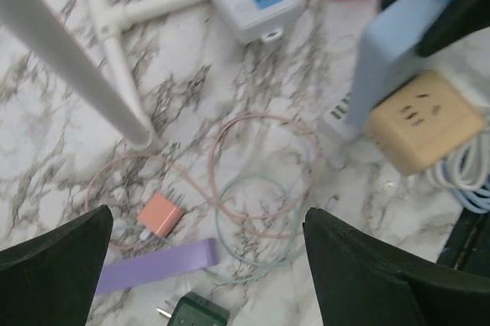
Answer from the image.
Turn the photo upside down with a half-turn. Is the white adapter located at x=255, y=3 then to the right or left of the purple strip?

left

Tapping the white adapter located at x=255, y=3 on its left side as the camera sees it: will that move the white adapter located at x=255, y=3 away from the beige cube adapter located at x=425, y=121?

no

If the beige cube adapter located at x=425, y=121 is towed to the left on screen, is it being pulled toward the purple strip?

yes

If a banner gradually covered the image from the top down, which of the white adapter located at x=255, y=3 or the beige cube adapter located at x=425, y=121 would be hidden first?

the white adapter

